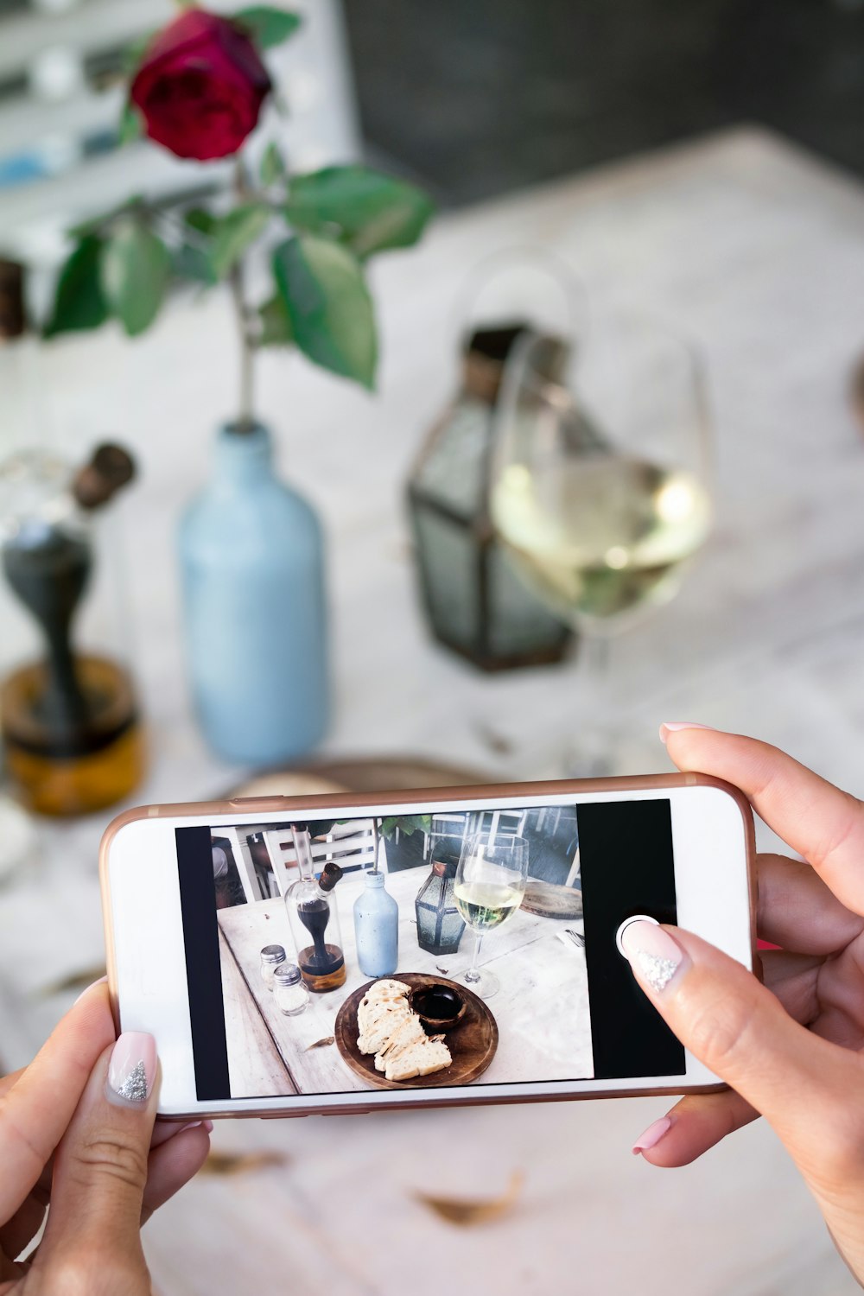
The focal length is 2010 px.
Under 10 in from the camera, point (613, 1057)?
No.
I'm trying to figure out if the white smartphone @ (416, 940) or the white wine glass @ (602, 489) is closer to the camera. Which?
The white smartphone is in front.
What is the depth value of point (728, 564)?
About 77.2 cm.
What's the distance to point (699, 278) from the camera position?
I'd estimate 93.2 cm.
